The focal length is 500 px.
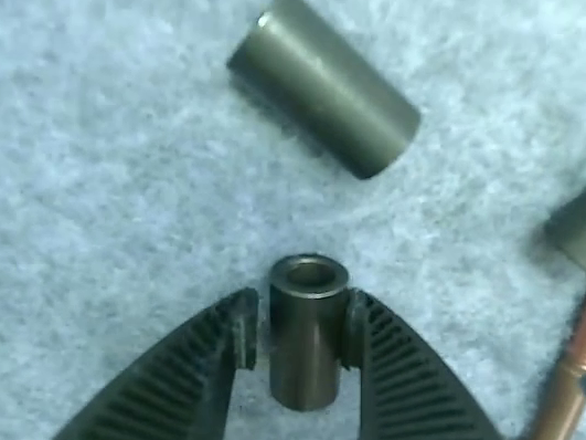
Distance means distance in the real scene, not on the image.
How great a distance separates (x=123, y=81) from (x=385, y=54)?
0.052 m

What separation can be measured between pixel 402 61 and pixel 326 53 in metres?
0.021

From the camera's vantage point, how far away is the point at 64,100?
0.101 metres

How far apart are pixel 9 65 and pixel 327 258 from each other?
7.7 cm

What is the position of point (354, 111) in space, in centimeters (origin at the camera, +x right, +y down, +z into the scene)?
(1.1, -1.9, 8.7)

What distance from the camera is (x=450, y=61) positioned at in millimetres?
97

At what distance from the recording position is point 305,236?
11.5 centimetres

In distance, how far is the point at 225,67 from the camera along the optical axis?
9.8 centimetres

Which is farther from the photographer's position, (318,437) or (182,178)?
(318,437)

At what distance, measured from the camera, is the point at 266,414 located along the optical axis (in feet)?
0.465

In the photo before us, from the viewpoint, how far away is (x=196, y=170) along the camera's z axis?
0.355 feet

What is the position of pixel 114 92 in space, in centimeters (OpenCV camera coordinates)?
(-3.6, -2.6, 10.0)

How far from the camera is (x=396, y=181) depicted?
10.9 centimetres

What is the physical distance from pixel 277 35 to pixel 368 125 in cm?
2.2

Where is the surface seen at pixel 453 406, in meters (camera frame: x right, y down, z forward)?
(0.027, 0.032, 0.086)

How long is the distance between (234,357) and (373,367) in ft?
0.106

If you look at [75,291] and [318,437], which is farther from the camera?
[318,437]

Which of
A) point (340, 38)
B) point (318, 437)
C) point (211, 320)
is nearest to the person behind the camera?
point (340, 38)

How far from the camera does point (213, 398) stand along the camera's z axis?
9.3 centimetres

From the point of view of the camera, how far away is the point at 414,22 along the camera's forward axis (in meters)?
0.094

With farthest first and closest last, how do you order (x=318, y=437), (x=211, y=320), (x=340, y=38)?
(x=318, y=437)
(x=211, y=320)
(x=340, y=38)

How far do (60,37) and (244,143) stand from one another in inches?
1.59
